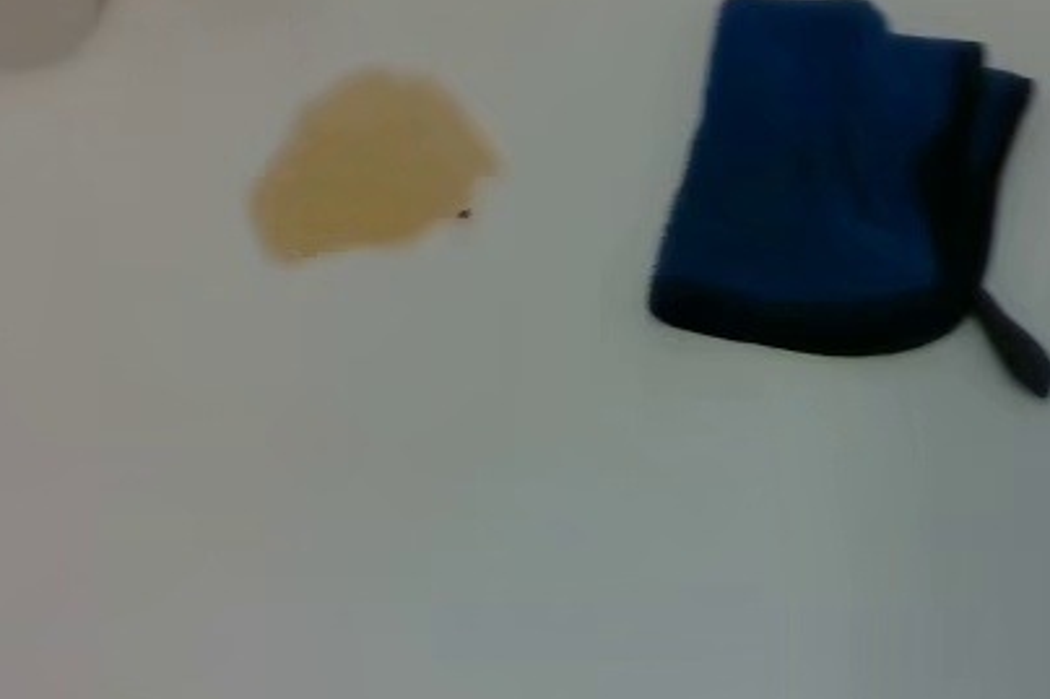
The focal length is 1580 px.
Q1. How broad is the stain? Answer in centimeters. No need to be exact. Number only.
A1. 8

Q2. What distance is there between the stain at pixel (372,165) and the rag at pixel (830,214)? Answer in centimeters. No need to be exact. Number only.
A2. 16

